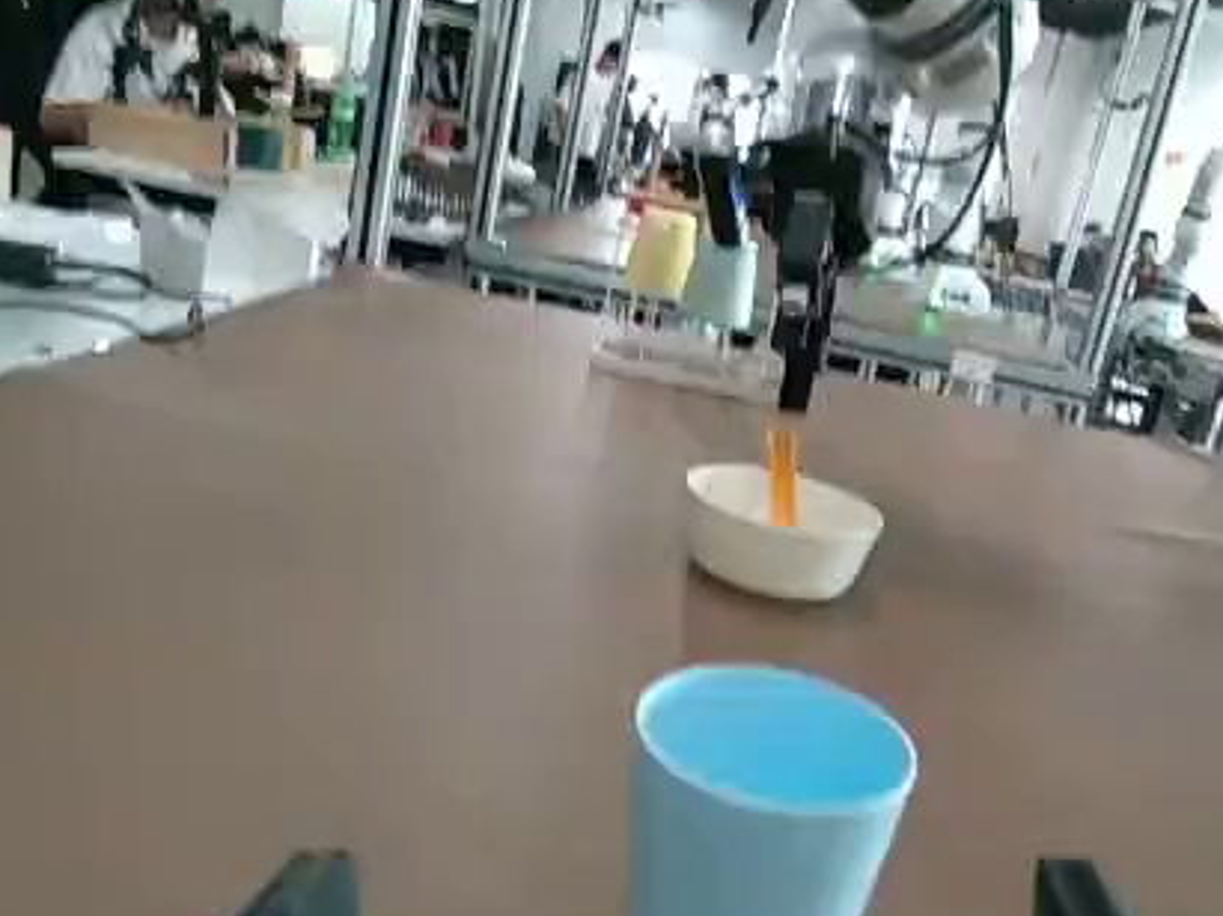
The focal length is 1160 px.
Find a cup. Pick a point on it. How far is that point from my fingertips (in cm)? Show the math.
Where the fingertips would meet: at (702, 869), depth: about 15.6 cm
Cup: at (766, 852), depth: about 28.5 cm
Ahead = object depth - fingertip depth = 28.5 - 15.6 = 12.9 cm
Right of the fingertips: about 0.9 cm
Down from the fingertips: about 3.8 cm
Total distance = sqrt(ahead^2 + right^2 + down^2) = sqrt(12.9^2 + 0.9^2 + 3.8^2) = 13.5 cm
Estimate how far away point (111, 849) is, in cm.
33.5
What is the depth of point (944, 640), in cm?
64.7
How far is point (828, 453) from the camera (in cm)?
103.6
